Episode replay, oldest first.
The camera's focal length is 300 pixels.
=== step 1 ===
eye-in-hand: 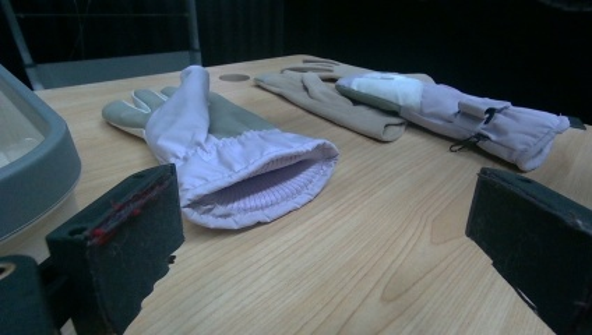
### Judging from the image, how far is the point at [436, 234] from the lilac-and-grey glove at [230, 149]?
From the point at [436, 234] to the lilac-and-grey glove at [230, 149] it is 14.6 centimetres.

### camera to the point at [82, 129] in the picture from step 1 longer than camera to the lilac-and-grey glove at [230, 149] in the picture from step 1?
yep

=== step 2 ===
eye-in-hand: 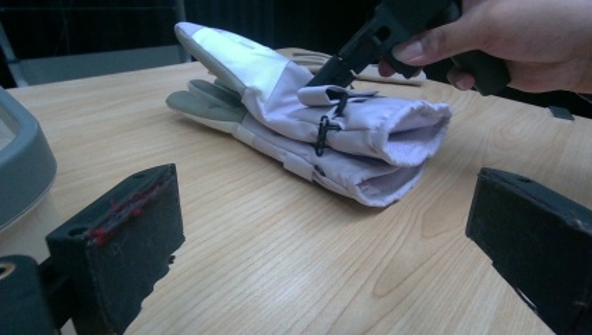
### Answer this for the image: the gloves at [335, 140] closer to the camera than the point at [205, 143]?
yep

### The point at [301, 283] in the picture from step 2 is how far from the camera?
The camera depth at the point at [301, 283] in the picture from step 2 is 15.5 centimetres.

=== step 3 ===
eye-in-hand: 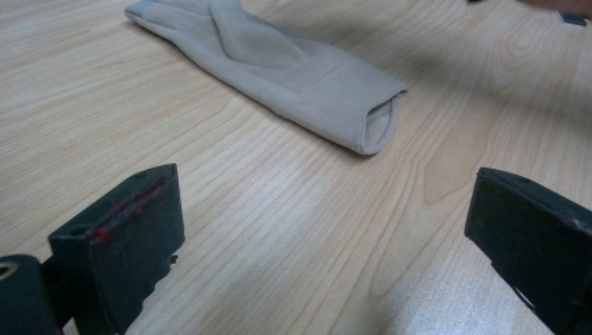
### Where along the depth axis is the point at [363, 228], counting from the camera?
The camera is separated from the point at [363, 228] by 13.8 centimetres.

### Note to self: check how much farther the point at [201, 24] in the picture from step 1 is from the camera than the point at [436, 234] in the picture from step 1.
The additional distance from the camera to the point at [201, 24] in the picture from step 1, beyond the point at [436, 234] in the picture from step 1, is 164.3 centimetres.

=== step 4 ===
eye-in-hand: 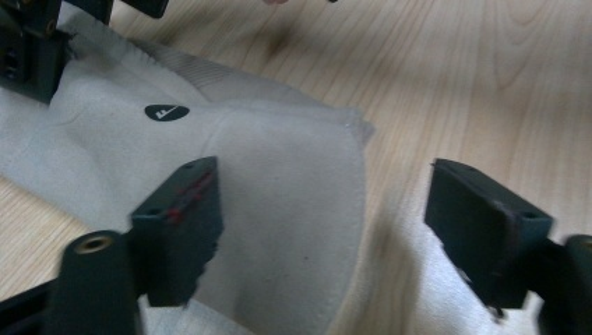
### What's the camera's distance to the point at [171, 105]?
Along the camera's viewing axis, the point at [171, 105] is 10.8 centimetres out.

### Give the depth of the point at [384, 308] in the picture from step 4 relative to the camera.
The distance from the camera to the point at [384, 308] in the picture from step 4 is 10.6 centimetres.

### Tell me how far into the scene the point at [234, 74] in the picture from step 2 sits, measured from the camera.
The distance from the camera to the point at [234, 74] in the picture from step 2 comes out to 25.5 centimetres.

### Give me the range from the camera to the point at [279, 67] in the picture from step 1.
The z-distance from the camera to the point at [279, 67] in the picture from step 1 is 57.2 centimetres.

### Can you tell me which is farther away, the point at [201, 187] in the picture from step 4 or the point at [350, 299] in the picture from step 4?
As for the point at [201, 187] in the picture from step 4 and the point at [350, 299] in the picture from step 4, the farther away is the point at [350, 299] in the picture from step 4.

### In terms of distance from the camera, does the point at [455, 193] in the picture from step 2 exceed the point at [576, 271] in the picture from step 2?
yep

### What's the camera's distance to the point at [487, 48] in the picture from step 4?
Looking through the camera, the point at [487, 48] in the picture from step 4 is about 15.2 centimetres away.

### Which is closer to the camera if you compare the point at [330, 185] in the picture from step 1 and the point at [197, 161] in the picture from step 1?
Of the point at [330, 185] in the picture from step 1 and the point at [197, 161] in the picture from step 1, nearest the camera position is the point at [197, 161] in the picture from step 1.

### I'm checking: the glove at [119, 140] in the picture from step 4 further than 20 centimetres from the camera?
nope

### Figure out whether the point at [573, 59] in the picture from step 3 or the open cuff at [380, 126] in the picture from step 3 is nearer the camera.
From the camera's viewpoint, the closer of the open cuff at [380, 126] in the picture from step 3 and the point at [573, 59] in the picture from step 3 is the open cuff at [380, 126] in the picture from step 3.

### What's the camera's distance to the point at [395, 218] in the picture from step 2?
The camera depth at the point at [395, 218] in the picture from step 2 is 20.2 centimetres.

